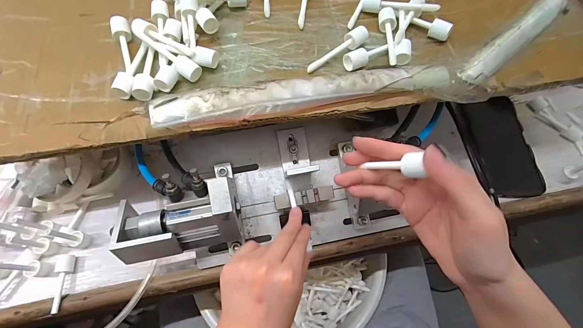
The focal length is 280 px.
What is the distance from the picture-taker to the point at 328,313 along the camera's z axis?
51.3cm

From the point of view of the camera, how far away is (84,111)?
28.8 cm

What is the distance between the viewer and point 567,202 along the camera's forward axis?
0.399 meters

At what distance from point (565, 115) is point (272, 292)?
557 mm

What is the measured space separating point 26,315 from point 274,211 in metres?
0.311

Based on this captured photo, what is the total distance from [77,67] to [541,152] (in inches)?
24.83

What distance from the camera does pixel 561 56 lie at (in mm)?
311

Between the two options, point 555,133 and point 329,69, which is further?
point 555,133

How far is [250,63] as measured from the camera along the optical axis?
0.306 m

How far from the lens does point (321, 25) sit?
33.7 cm

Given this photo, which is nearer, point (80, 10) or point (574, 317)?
point (80, 10)

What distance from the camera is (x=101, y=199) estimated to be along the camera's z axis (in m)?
0.394

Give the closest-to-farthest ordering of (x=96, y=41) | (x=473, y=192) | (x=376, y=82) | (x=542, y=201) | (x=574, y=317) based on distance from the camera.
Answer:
1. (x=473, y=192)
2. (x=376, y=82)
3. (x=96, y=41)
4. (x=542, y=201)
5. (x=574, y=317)

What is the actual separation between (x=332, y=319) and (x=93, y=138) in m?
0.469

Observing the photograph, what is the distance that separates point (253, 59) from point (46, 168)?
11.60 inches

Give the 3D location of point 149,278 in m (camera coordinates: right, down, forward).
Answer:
(-0.171, 0.138, 0.341)

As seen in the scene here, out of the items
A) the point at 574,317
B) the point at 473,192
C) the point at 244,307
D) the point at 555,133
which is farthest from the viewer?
the point at 574,317

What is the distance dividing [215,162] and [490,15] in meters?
0.382

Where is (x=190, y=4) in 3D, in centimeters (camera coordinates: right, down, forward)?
(-10.8, -17.0, 30.2)

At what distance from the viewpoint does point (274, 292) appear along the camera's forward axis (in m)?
0.230

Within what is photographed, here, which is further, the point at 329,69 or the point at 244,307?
the point at 329,69

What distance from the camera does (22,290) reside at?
0.349 metres

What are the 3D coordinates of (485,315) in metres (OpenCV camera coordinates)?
(0.153, 0.119, 0.223)
